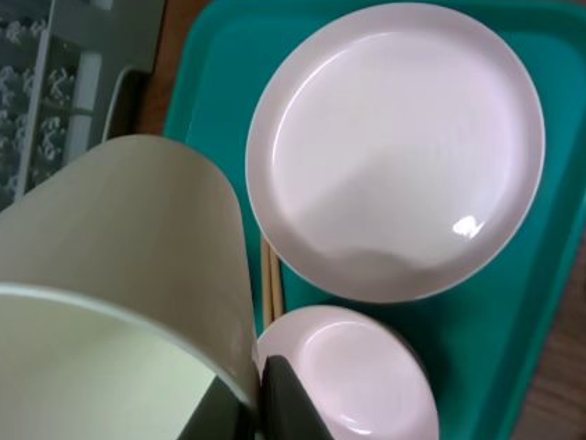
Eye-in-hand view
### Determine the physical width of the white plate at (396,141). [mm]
184 mm or so.

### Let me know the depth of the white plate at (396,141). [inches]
That's 11.5 in.

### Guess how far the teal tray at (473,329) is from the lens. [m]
Somewhere near 0.265 m.

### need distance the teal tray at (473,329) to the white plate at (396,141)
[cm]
Approximately 12.4 cm.

